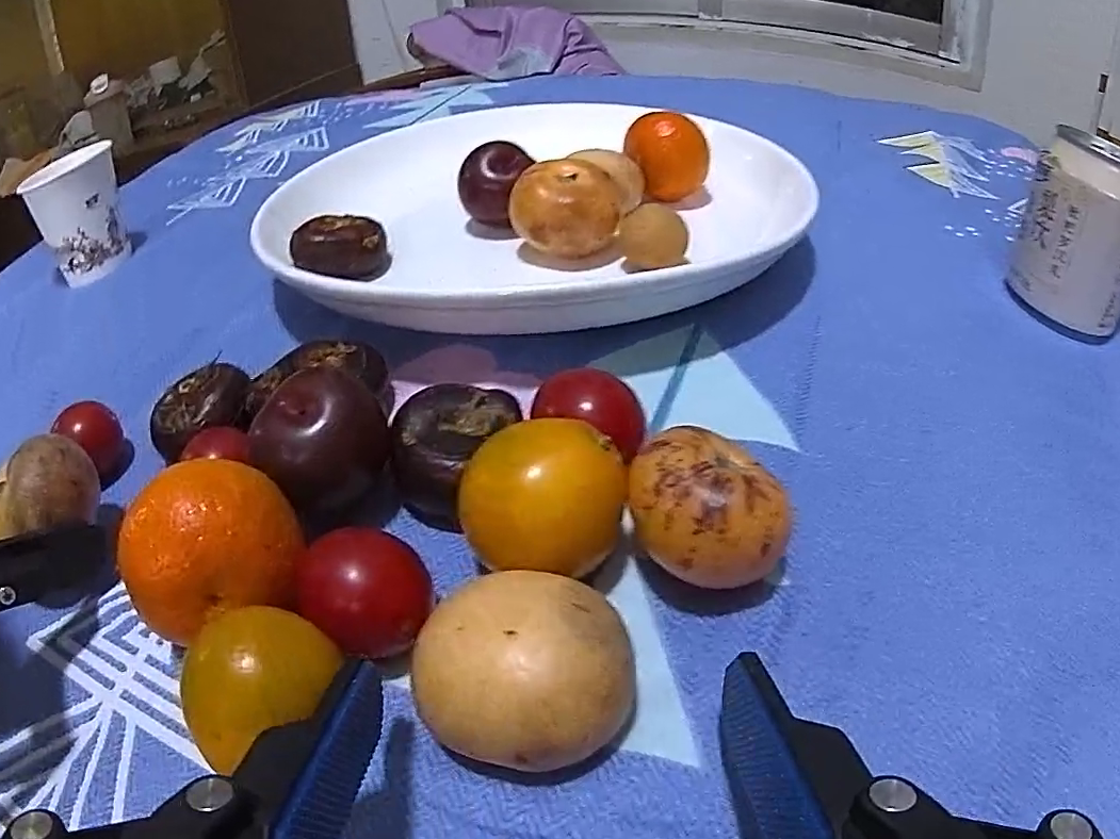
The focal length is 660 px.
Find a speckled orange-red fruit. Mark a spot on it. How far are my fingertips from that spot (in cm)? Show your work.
Where the fingertips would meet: at (560, 679), depth: about 12.9 cm
Speckled orange-red fruit: at (709, 506), depth: about 13.5 cm
Ahead = object depth - fingertip depth = 13.5 - 12.9 = 0.6 cm
Right of the fingertips: about 3.1 cm
Down from the fingertips: about -3.5 cm
Straight-line distance = sqrt(ahead^2 + right^2 + down^2) = sqrt(0.6^2 + 3.1^2 + (-3.5)^2) = 4.7 cm
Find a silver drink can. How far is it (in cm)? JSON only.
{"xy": [1078, 246], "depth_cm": 20.2}
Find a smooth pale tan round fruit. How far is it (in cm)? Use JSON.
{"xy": [521, 670], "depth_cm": 11.5}
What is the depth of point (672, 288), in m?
0.196
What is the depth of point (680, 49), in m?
1.117
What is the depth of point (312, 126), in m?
0.518
